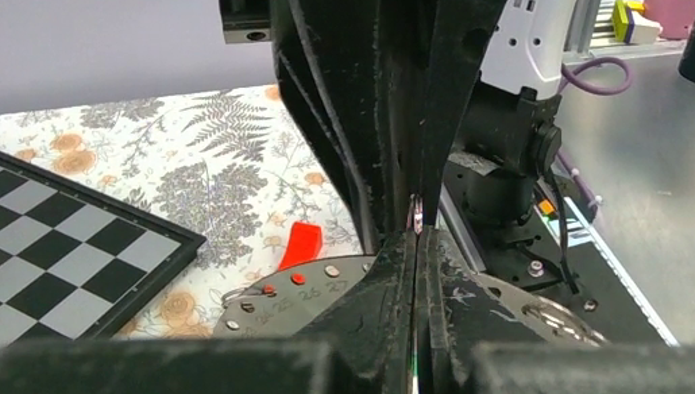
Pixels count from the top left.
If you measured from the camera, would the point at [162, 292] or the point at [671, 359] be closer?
point at [671, 359]
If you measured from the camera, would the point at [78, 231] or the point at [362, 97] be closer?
point at [362, 97]
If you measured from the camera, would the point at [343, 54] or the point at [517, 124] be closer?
point at [343, 54]
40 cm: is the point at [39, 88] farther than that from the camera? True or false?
True.
